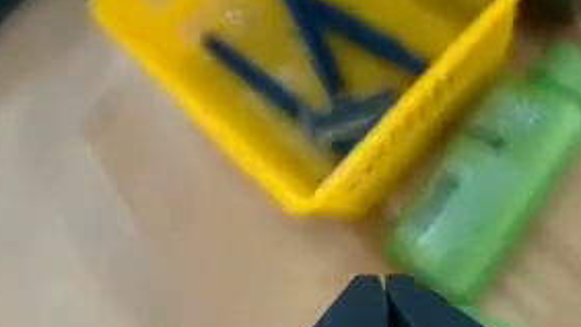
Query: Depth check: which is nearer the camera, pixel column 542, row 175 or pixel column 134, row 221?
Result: Pixel column 542, row 175
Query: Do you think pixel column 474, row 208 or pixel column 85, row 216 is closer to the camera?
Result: Pixel column 474, row 208
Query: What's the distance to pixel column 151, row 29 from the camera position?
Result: 30.4 centimetres
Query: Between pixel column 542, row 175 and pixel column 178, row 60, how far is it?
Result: 17.0 centimetres
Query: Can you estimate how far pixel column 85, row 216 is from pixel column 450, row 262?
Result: 18.5 centimetres
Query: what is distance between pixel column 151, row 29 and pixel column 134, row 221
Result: 8.7 centimetres
